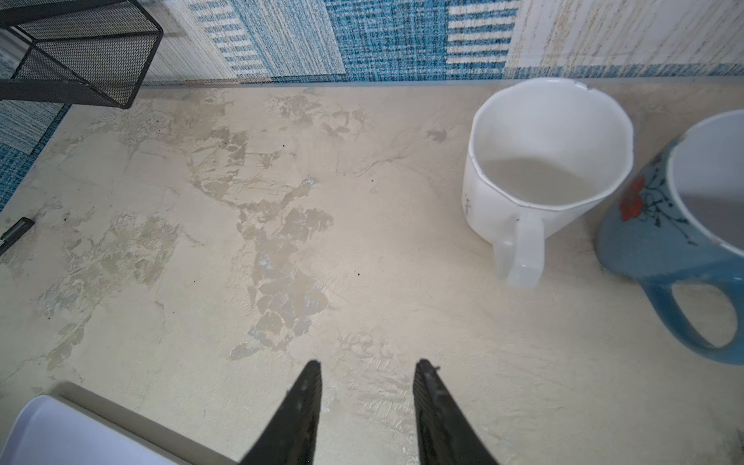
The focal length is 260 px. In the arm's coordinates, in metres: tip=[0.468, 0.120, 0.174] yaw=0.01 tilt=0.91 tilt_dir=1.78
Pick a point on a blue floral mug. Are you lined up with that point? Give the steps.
Blue floral mug: pixel (670, 238)
Spot straight below the gripper: (407, 362)
Error right in the picture ≈ 0.155 m
Error up in the picture ≈ 0.060 m
Picture right, in the arm's axes = (cos(yaw), sin(yaw)) = (cos(0.01), sin(0.01)) = (1.000, 0.010)
Picture up, in the arm's axes = (-sin(yaw), cos(yaw)) = (-0.010, 1.000)
Move = error right * picture right + error up * picture up = 0.155 * (1.000, 0.010) + 0.060 * (-0.010, 1.000) = (0.154, 0.062) m
Goal = tip + move = (0.468, 0.120) + (0.154, 0.062) = (0.622, 0.182) m
Length of the move = sqrt(0.154^2 + 0.062^2) = 0.166 m
Lined up (within 0.02 m)? 0.166 >= 0.02, so no
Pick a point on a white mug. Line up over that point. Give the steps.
White mug: pixel (551, 134)
Spot straight below the gripper: (407, 362)
Error right in the picture ≈ 0.121 m
Error up in the picture ≈ 0.143 m
Picture right, in the arm's axes = (cos(yaw), sin(yaw)) = (cos(0.01), sin(0.01)) = (1.000, 0.010)
Picture up, in the arm's axes = (-sin(yaw), cos(yaw)) = (-0.010, 1.000)
Move = error right * picture right + error up * picture up = 0.121 * (1.000, 0.010) + 0.143 * (-0.010, 1.000) = (0.120, 0.144) m
Goal = tip + move = (0.468, 0.120) + (0.120, 0.144) = (0.588, 0.264) m
Length of the move = sqrt(0.120^2 + 0.144^2) = 0.187 m
Lined up before moving (within 0.02 m)? 0.187 >= 0.02, so no
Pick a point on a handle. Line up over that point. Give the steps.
Handle: pixel (520, 249)
Spot straight below the gripper: (407, 362)
Error right in the picture ≈ 0.077 m
Error up in the picture ≈ 0.057 m
Picture right, in the arm's axes = (cos(yaw), sin(yaw)) = (cos(0.01), sin(0.01)) = (1.000, 0.010)
Picture up, in the arm's axes = (-sin(yaw), cos(yaw)) = (-0.010, 1.000)
Move = error right * picture right + error up * picture up = 0.077 * (1.000, 0.010) + 0.057 * (-0.010, 1.000) = (0.076, 0.058) m
Goal = tip + move = (0.468, 0.120) + (0.076, 0.058) = (0.544, 0.178) m
Length of the move = sqrt(0.076^2 + 0.058^2) = 0.096 m
Lined up before moving (within 0.02 m)? 0.096 >= 0.02, so no
